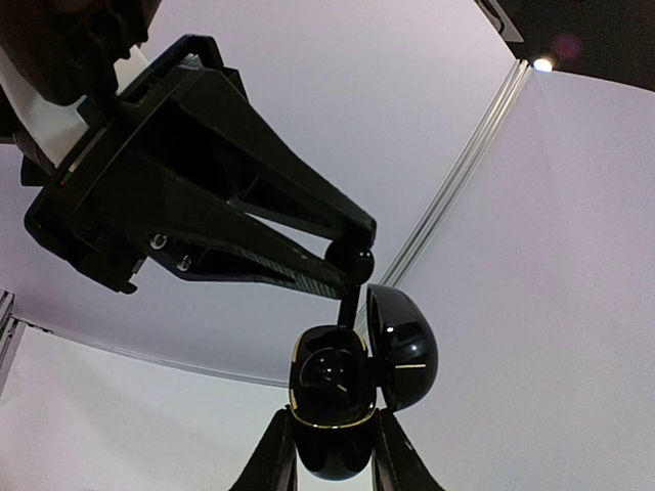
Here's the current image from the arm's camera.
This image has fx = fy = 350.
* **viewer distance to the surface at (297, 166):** 10 centimeters
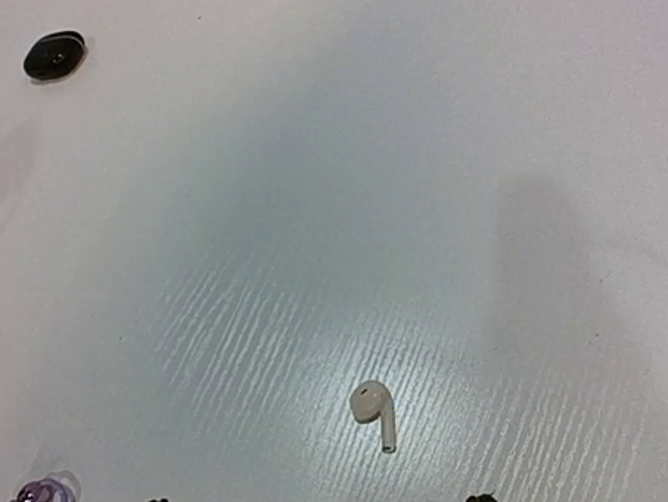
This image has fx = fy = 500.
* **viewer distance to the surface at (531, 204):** 25 centimeters
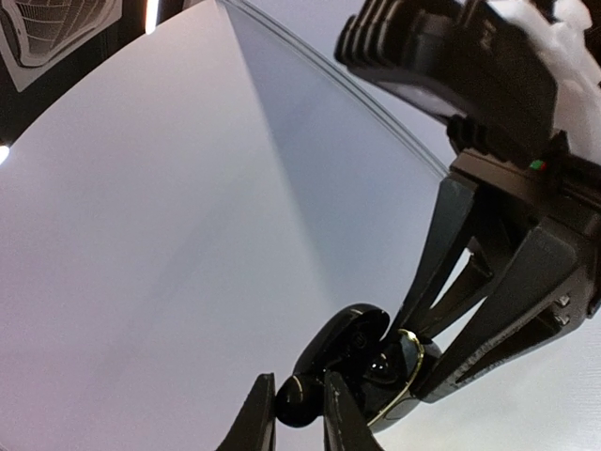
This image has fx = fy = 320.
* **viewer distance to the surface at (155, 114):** 61 centimeters
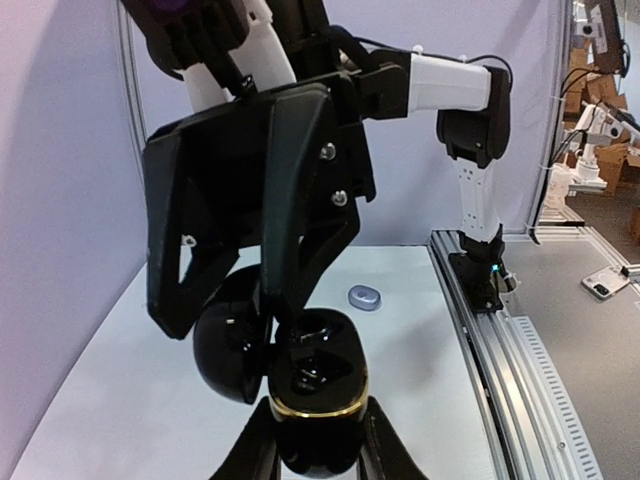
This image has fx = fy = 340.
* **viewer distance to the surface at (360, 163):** 16 centimeters
